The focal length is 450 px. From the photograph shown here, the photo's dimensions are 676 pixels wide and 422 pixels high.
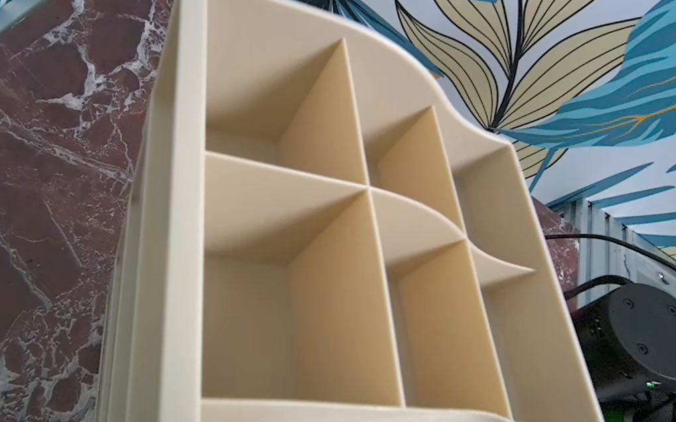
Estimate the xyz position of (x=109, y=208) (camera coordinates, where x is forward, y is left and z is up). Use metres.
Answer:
(0.370, 0.206, 0.003)

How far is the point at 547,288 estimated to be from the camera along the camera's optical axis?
0.220m

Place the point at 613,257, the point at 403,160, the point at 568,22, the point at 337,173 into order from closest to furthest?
the point at 337,173 → the point at 403,160 → the point at 568,22 → the point at 613,257

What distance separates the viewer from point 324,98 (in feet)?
0.619

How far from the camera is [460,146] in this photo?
0.247m

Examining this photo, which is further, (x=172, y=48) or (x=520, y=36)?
(x=520, y=36)

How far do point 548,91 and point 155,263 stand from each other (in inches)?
25.69

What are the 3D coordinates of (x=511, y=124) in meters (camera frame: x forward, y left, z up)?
(0.707, -0.226, 0.109)

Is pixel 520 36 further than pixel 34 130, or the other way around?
pixel 520 36

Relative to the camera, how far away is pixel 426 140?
8.55 inches

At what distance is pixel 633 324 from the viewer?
31.8 cm

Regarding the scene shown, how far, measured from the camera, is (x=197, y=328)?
0.289ft

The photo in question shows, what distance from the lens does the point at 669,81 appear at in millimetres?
620

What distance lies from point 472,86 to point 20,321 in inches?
24.18

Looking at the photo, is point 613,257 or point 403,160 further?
point 613,257

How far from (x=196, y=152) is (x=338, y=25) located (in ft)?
0.319

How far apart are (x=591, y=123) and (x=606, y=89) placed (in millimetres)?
47

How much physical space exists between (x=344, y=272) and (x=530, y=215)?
11.2 centimetres

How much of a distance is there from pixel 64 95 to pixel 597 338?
0.468 m

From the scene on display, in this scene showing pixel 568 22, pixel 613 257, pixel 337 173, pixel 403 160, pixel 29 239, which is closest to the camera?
pixel 337 173

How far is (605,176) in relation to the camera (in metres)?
0.727

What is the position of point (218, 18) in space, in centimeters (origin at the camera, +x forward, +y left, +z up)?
(16.2, 4.5, 6.6)

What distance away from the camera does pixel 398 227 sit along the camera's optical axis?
17.9 centimetres
